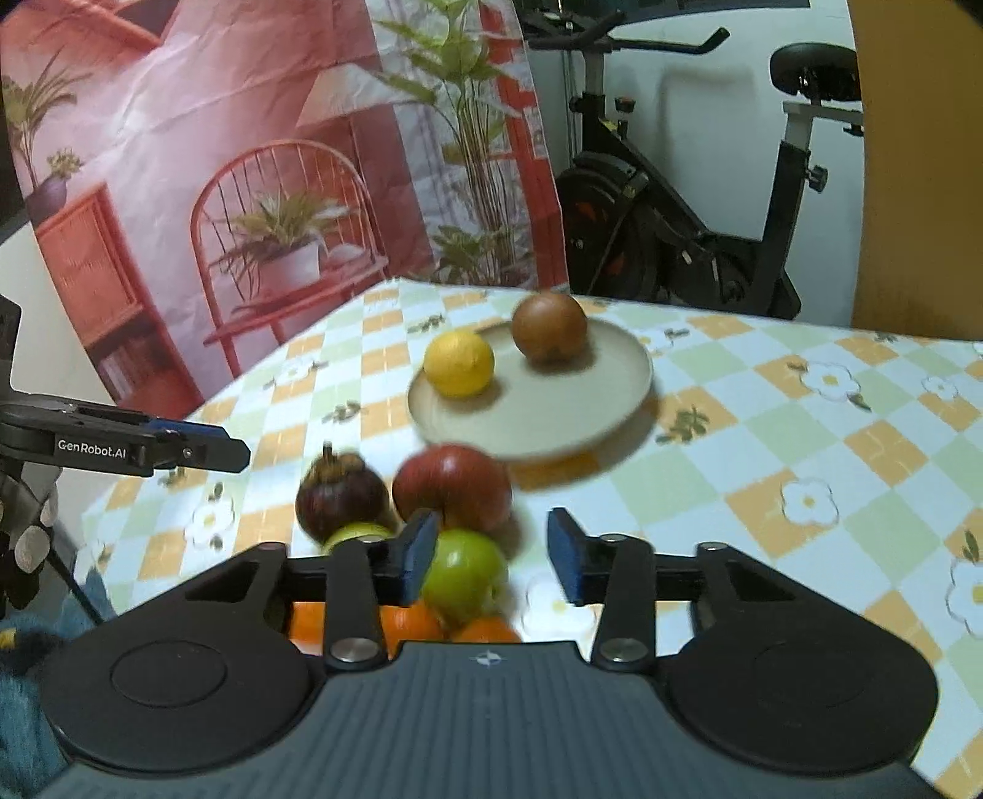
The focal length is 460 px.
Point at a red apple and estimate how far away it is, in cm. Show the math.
Pixel: (455, 481)
Opposite edges: (394, 480), (511, 492)
Apparent size = √((511 - 394)² + (492 - 480)²) = 118 px
Real size ≈ 6.5 cm
Depth = focal length × real size / apparent size = 460 × 6.5 / 118 = 25.3 cm
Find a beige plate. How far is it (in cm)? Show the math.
Pixel: (534, 414)
Opposite edges: (408, 395), (651, 386)
Apparent size = √((651 - 408)² + (395 - 386)²) = 243 px
Real size ≈ 18.9 cm
Depth = focal length × real size / apparent size = 460 × 18.9 / 243 = 35.8 cm
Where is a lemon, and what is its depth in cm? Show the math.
Pixel: (459, 359)
Opposite edges: (423, 364), (494, 364)
Apparent size = 494 - 423 = 71 px
Real size ≈ 5.6 cm
Depth = focal length × real size / apparent size = 460 × 5.6 / 71 = 36.3 cm
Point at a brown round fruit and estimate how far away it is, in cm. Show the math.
Pixel: (547, 322)
Opposite edges: (511, 331), (586, 322)
Apparent size = √((586 - 511)² + (331 - 322)²) = 76 px
Real size ≈ 6.4 cm
Depth = focal length × real size / apparent size = 460 × 6.4 / 76 = 38.7 cm
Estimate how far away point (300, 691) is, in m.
0.045
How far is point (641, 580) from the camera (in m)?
0.079
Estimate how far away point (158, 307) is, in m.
0.765
